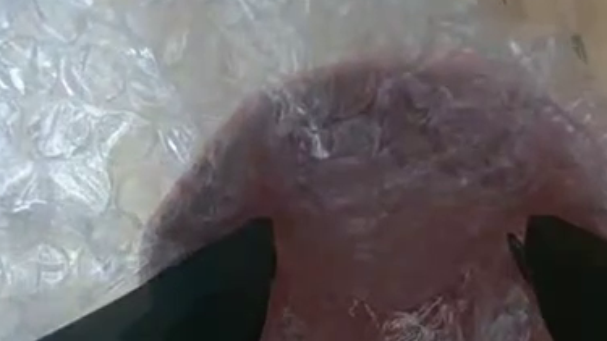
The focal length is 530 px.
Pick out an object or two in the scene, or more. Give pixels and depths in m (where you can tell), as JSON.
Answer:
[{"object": "wrapped pink mug", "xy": [395, 176]}, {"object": "bubble wrap", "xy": [73, 96], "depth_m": 0.182}]

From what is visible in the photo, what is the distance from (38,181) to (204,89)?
0.07 metres

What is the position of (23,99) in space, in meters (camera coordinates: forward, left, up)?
(0.185, 0.094, 0.024)

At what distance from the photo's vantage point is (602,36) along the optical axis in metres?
0.16

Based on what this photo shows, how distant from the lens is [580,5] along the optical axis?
0.537 feet

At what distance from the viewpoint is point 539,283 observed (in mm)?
98

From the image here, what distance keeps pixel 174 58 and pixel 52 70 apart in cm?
4.1

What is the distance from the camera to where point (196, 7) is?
0.18 metres

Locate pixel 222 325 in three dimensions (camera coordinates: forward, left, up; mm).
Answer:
(78, 11, -22)

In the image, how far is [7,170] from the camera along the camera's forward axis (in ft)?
0.61

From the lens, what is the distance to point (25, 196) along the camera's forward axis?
0.19 metres

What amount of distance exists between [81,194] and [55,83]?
0.04 meters

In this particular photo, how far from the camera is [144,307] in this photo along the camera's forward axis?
69 mm

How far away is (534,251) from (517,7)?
10.1 centimetres

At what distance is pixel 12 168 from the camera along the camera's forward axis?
18.7cm
